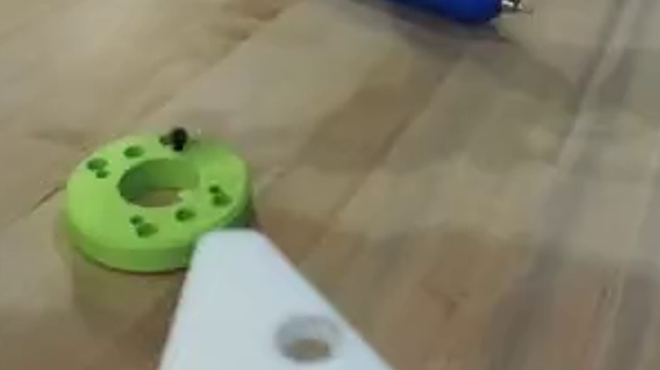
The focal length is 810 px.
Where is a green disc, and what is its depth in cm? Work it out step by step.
Position in the image: (159, 192)
Edge pixels: (68, 202), (248, 202)
Size in pixels = 248 - 68 = 180 px
Physical size: about 8.4 cm
Distance = focal length * physical size / size in pixels = 810 * 8.4 / 180 = 37.8 cm
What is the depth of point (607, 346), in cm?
36.7
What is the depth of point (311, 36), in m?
0.569
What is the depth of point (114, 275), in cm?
37.4
